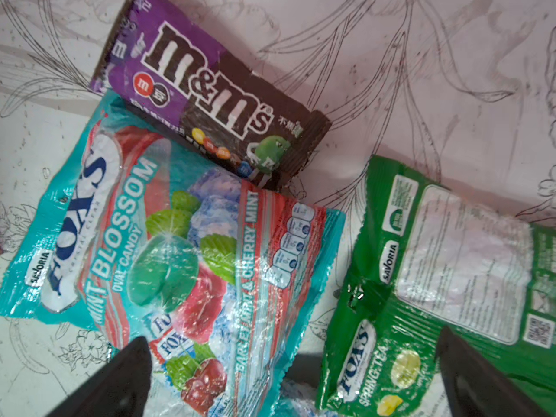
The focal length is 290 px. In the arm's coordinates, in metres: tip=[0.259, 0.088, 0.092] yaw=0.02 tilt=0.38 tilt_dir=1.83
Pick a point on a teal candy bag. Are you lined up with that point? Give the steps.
Teal candy bag: at (167, 253)
Spot straight below the gripper: (306, 283)
Gap right in the image ≈ -0.068 m
Gap up in the image ≈ 0.016 m
Image right, in the arm's axes = (cos(yaw), sin(yaw)) = (cos(0.02), sin(0.02)) = (1.000, 0.020)
Image up, in the arm's axes = (-sin(yaw), cos(yaw)) = (-0.020, 1.000)
Move = gap right × image right + gap up × image up = -0.068 × (1.000, 0.020) + 0.016 × (-0.020, 1.000) = (-0.068, 0.015) m
Goal = tip + move = (0.259, 0.088) + (-0.068, 0.015) = (0.191, 0.103) m
Length of the move = √((-0.068)² + 0.015²) = 0.070 m
Lined up (within 0.02 m)? 0.070 ≥ 0.02, so no
